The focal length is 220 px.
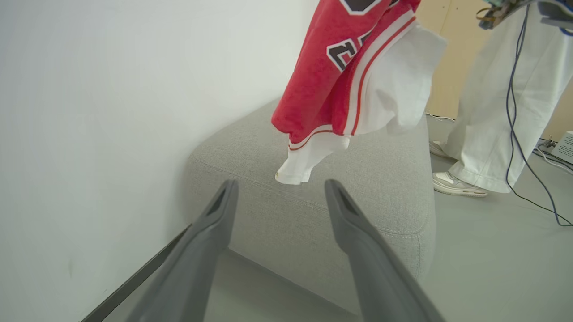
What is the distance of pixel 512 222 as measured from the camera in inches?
32.09

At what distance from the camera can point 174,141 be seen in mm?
528

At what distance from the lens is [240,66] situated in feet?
2.110

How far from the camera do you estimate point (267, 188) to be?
41.6 cm

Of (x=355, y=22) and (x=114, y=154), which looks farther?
(x=114, y=154)

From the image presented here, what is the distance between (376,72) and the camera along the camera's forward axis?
0.213 meters

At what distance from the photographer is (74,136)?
1.142 feet

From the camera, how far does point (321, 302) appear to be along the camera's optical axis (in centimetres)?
54.8

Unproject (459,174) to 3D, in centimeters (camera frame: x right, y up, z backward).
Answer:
(69.7, -7.1, -86.1)

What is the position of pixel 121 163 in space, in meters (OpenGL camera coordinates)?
(-0.327, -0.012, -0.432)

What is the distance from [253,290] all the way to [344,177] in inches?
15.66

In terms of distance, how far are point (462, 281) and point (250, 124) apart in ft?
2.463

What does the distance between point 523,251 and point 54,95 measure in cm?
128.5

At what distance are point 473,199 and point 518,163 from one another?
235mm

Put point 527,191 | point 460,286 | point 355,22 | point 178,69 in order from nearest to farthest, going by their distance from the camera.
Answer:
point 355,22 < point 178,69 < point 460,286 < point 527,191

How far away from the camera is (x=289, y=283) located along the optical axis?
18.80 inches

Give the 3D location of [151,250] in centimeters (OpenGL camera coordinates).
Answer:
(-35.2, -24.7, -57.3)

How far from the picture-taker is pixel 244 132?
1.777 ft

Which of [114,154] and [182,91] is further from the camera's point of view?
[182,91]

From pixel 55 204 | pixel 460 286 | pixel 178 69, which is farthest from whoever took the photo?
pixel 460 286

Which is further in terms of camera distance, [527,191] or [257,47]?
[527,191]

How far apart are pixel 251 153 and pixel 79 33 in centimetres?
33.4

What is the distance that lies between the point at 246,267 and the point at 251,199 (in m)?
0.301
